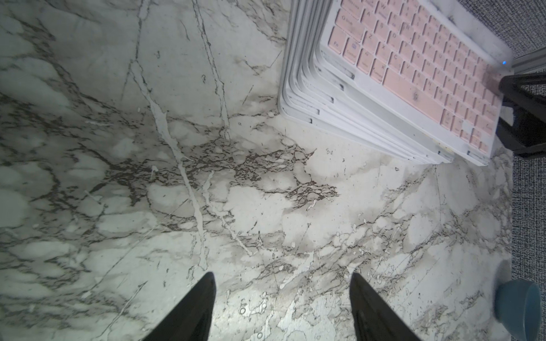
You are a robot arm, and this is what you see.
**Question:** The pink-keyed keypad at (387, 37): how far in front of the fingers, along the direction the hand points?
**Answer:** 15.4 cm

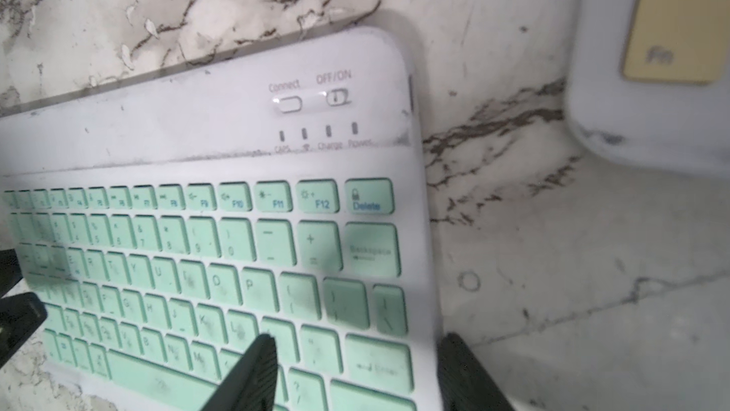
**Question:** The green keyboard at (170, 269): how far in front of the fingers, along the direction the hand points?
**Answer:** 4.0 cm

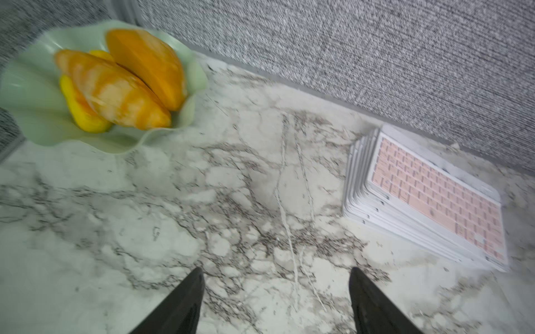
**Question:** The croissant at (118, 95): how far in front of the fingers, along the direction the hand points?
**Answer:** 17.2 cm

